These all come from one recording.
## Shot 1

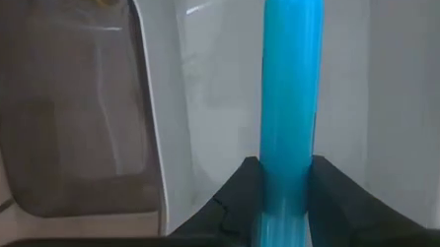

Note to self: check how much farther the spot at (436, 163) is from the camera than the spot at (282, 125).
The spot at (436, 163) is 4.6 cm farther back.
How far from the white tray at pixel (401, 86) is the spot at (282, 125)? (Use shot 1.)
11.0 cm
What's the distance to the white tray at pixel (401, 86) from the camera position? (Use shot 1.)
Approximately 16.5 cm.
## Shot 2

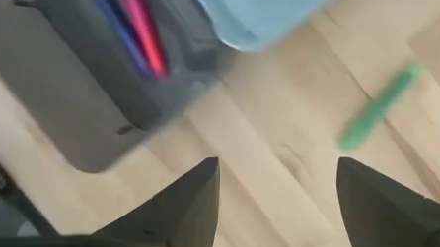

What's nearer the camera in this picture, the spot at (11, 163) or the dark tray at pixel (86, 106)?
The dark tray at pixel (86, 106), I think.
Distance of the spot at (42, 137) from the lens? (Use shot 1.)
Roughly 23.6 cm from the viewpoint.
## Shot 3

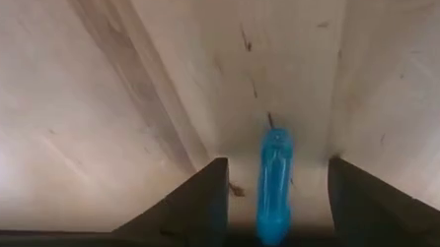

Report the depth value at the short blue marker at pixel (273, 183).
Maybe 10.6 cm.
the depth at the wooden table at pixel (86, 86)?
Its depth is about 9.0 cm.
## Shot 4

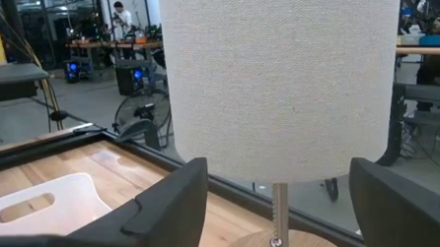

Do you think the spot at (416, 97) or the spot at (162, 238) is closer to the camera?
The spot at (162, 238) is closer to the camera.
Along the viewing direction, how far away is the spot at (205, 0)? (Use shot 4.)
Somewhere near 17.7 cm.
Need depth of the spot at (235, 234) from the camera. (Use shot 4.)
Maybe 41.7 cm.
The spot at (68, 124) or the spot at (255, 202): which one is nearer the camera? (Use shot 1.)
The spot at (255, 202) is nearer.
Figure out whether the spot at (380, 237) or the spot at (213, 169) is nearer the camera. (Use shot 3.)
Closer: the spot at (380, 237)
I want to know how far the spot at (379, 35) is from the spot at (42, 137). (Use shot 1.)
roughly 23.6 cm
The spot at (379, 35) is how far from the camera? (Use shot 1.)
Approximately 18.6 cm.
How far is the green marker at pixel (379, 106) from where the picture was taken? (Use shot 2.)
About 24.4 cm.
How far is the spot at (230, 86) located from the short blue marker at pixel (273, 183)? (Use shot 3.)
4.0 cm
